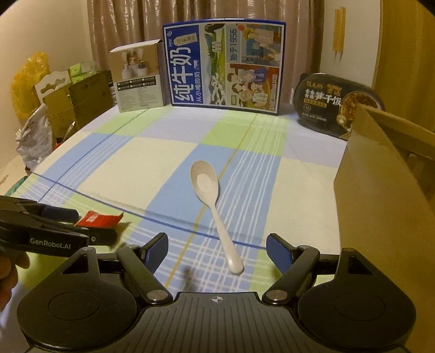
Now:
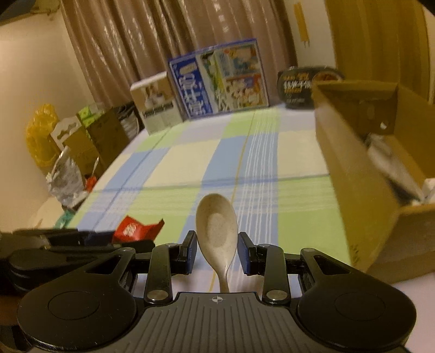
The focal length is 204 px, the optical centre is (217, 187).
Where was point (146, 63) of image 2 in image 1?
[155, 31]
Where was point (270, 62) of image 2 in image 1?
[289, 64]
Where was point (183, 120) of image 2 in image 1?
[164, 103]
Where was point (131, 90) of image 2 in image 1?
[111, 53]
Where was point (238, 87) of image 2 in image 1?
[244, 79]
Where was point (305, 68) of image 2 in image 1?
[340, 80]
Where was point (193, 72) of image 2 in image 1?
[191, 45]
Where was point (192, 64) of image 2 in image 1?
[193, 35]
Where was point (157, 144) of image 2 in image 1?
[121, 128]
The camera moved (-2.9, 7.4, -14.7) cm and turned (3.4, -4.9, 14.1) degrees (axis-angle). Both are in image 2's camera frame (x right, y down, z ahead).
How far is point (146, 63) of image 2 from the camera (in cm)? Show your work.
Same point in image 1: (155, 31)
Lens distortion: too large to triangulate
Depth by eye ≈ 133.5 cm
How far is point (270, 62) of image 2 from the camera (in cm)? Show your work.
Same point in image 1: (289, 64)
Lens distortion: too large to triangulate
Depth by eye ≈ 121.2 cm
